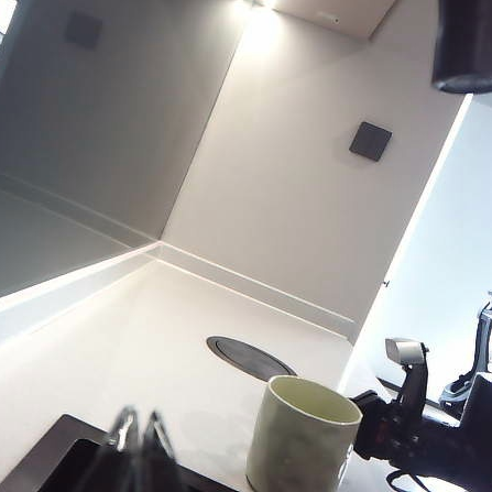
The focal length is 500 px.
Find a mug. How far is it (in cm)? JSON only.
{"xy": [303, 436], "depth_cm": 44.0}
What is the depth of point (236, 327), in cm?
102.6
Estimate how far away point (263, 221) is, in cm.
138.7
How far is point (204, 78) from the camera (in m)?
1.170
